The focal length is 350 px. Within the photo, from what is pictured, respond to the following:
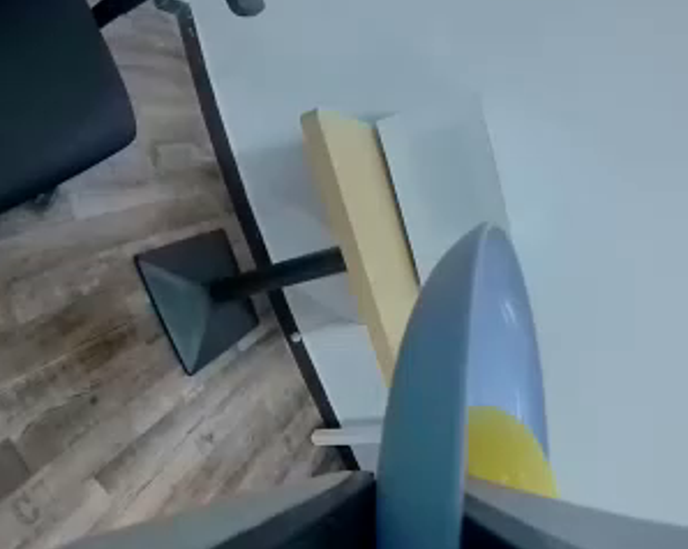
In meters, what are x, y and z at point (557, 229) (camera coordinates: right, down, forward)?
(0.662, -0.154, 0.967)

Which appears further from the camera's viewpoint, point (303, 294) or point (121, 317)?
point (303, 294)

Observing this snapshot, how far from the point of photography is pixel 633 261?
892mm

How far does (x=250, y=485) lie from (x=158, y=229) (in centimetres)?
93.9

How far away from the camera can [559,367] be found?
1.083 metres

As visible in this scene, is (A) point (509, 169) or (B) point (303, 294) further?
(B) point (303, 294)

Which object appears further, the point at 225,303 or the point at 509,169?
the point at 225,303

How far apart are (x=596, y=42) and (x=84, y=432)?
174.1 cm

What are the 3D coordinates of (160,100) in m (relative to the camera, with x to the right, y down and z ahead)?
(-0.654, -0.617, 1.132)

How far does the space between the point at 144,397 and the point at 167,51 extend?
1.214 meters

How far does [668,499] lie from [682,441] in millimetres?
401

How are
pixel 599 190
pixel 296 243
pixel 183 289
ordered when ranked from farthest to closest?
pixel 296 243 > pixel 183 289 > pixel 599 190

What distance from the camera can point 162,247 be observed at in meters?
1.053

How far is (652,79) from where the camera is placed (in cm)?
72.6

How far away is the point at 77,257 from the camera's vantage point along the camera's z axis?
2.712ft

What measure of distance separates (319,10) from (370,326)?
42.12 inches

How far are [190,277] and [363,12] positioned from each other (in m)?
1.015

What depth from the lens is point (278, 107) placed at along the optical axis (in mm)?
1194

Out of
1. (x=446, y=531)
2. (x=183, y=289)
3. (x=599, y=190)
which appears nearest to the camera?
(x=446, y=531)

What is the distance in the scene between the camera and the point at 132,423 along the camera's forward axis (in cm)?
85.6

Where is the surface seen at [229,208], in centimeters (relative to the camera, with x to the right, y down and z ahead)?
(-45.2, -26.2, 136.8)

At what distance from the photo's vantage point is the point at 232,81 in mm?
1228

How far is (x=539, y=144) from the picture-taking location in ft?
3.017
